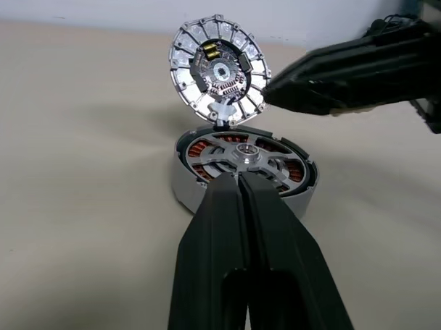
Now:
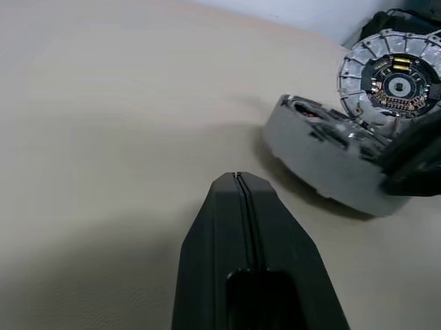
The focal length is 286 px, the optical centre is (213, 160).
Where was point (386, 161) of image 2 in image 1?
moved
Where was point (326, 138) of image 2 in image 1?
moved
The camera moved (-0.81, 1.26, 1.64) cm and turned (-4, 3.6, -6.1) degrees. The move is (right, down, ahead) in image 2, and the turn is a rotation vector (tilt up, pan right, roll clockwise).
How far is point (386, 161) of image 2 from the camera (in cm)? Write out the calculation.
Same point in image 1: it moved, so can't triangulate
Depth: about 14.4 cm
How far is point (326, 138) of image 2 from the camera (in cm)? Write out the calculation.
Same point in image 1: it moved, so can't triangulate
Depth: about 15.5 cm
